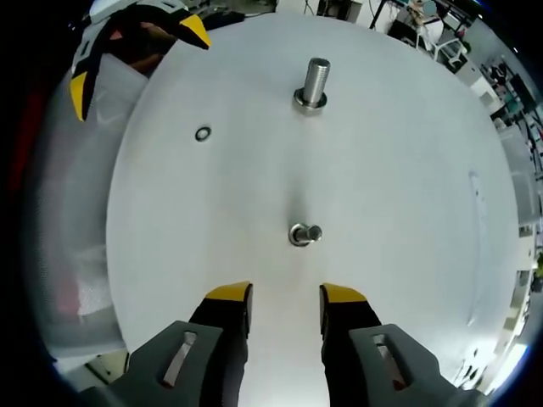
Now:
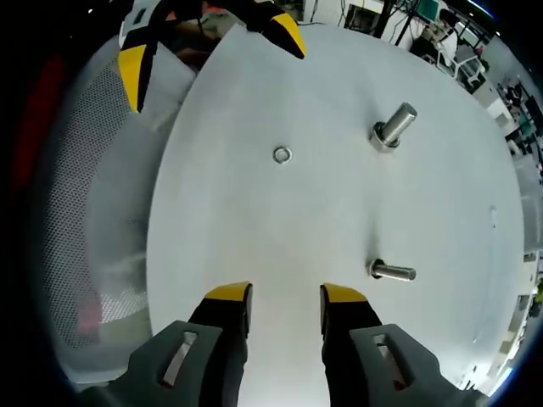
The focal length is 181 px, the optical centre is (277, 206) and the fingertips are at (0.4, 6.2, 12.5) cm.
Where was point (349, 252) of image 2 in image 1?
[269, 218]
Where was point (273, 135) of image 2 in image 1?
[198, 117]
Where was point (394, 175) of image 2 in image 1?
[323, 137]
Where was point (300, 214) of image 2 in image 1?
[217, 185]
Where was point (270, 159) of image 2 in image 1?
[192, 139]
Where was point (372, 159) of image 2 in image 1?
[295, 124]
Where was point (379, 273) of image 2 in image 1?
[303, 239]
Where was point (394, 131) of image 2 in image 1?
[314, 90]
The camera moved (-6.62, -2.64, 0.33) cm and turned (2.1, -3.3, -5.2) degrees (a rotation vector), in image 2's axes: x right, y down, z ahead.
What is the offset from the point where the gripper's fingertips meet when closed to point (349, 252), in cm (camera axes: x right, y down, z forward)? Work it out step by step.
In image 1: (269, 218)
Lens distortion: too large to triangulate
Depth ≈ 15.5 cm
Right of the camera ≈ 6.7 cm
Down from the camera ≈ 4.2 cm
From the fingertips = (right, down, depth) - fingertips = (6.7, 4.2, 15.5) - (0.4, 6.2, 12.5) = (6.3, -2.0, 3.0) cm
Between the fingers? no
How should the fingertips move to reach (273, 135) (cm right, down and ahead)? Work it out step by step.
In image 1: (198, 117)
Lens distortion: too large to triangulate
Depth ≈ 18.0 cm
Right of the camera ≈ -0.4 cm
Down from the camera ≈ -7.6 cm
From the fingertips = (right, down, depth) - fingertips = (-0.4, -7.6, 18.0) - (0.4, 6.2, 12.5) = (-0.8, -13.8, 5.5) cm
Between the fingers? no
